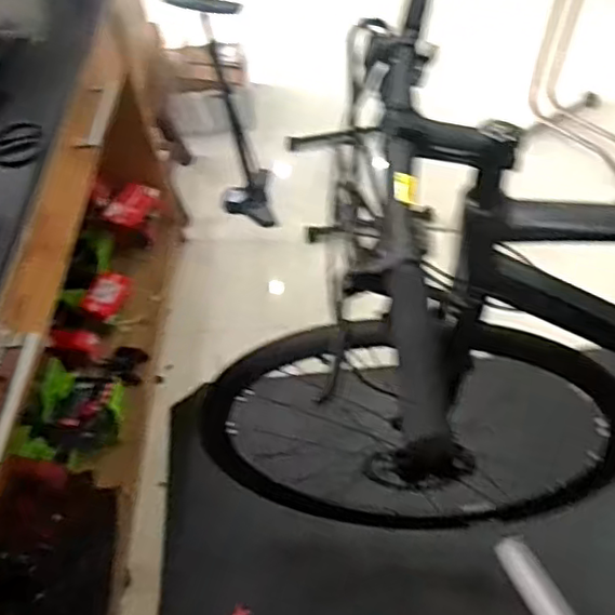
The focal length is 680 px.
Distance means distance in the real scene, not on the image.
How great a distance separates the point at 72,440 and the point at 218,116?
1132 millimetres

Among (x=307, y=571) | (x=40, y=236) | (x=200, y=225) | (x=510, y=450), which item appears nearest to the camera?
(x=40, y=236)

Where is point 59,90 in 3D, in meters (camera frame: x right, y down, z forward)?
(-0.429, -0.376, 1.125)

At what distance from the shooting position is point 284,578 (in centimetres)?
150.5

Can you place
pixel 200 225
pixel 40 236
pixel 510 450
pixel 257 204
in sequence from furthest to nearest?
1. pixel 200 225
2. pixel 257 204
3. pixel 510 450
4. pixel 40 236

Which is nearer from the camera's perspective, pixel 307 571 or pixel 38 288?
pixel 38 288

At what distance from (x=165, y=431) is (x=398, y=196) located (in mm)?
1328

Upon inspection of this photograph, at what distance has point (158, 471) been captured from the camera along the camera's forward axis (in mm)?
1726

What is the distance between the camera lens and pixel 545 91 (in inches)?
84.08

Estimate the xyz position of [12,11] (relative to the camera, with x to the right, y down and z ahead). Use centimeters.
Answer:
(-54.6, -54.5, 117.4)

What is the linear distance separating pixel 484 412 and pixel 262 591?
625mm

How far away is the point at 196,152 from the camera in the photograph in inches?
88.33

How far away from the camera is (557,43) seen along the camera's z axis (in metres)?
1.99

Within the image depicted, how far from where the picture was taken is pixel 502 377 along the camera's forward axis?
165.5 cm

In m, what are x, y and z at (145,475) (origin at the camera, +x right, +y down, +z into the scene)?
(-0.384, 0.379, 1.716)

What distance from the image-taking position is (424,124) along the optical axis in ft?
1.96

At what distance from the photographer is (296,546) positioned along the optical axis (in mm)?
1515

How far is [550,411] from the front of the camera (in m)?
1.66

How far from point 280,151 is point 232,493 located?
1357mm

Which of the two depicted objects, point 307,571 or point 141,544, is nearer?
point 307,571

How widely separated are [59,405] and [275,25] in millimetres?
1529

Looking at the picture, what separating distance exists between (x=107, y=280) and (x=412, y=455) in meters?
0.96

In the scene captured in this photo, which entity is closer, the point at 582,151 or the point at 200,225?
the point at 582,151
